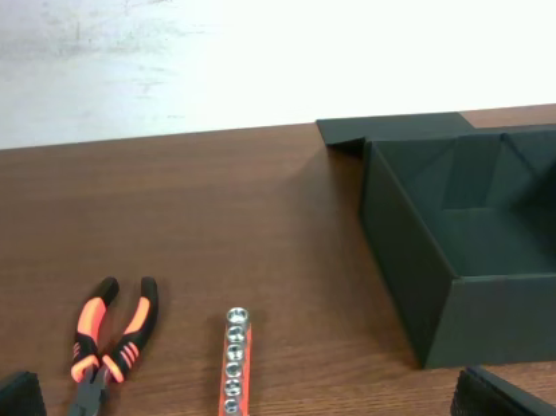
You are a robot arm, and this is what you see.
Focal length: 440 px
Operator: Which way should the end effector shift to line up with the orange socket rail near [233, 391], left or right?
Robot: Left.
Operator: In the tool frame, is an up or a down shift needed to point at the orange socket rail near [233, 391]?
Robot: Down.
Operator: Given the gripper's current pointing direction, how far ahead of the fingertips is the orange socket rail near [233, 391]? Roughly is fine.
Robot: Approx. 5 inches.
